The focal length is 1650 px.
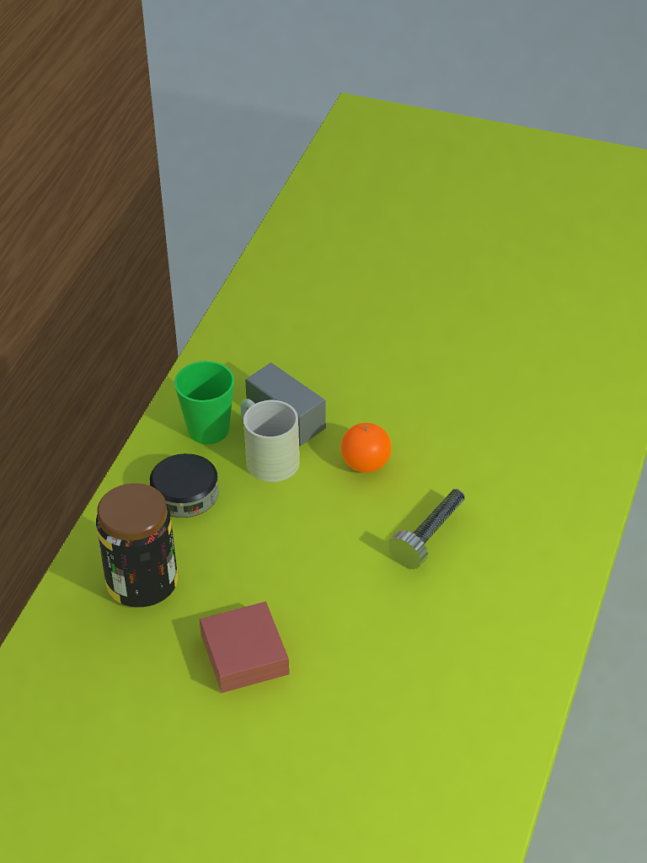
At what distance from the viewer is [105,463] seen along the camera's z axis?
10.101 feet

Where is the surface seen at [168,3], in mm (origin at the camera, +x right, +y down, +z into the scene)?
(-426, -1172, 4533)

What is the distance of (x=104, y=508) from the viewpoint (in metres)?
1.894

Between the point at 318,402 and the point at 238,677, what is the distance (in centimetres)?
42.1

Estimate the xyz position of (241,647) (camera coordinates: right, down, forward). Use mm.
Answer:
(-93, 245, 1879)

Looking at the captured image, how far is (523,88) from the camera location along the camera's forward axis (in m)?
4.213

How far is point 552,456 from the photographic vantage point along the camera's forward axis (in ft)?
6.988

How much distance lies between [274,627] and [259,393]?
1.232ft

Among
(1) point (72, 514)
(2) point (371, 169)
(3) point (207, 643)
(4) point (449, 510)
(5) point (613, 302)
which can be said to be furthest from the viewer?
(1) point (72, 514)

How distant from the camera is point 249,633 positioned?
6.212 feet

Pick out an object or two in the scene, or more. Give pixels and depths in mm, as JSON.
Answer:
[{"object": "block", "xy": [291, 394], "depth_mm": 2139}, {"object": "jar", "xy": [136, 544], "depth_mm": 1879}]

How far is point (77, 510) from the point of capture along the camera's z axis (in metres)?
3.001

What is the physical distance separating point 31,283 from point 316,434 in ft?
2.212

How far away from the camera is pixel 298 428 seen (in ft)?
6.977

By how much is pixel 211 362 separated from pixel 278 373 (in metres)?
0.092

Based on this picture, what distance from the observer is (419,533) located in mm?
1997

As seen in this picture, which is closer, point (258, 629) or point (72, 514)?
point (258, 629)

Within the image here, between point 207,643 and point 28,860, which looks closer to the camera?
point 28,860
